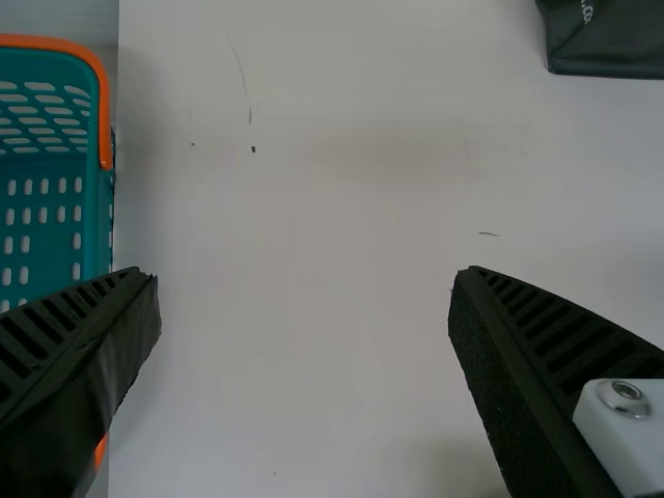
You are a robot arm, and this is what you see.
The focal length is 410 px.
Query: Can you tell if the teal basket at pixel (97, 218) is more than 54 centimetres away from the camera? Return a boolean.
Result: false
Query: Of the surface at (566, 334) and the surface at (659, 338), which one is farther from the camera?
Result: the surface at (659, 338)
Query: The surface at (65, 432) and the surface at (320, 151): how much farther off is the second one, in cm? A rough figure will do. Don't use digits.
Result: thirty-four centimetres
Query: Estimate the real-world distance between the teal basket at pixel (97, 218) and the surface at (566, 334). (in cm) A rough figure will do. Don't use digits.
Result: thirty-three centimetres
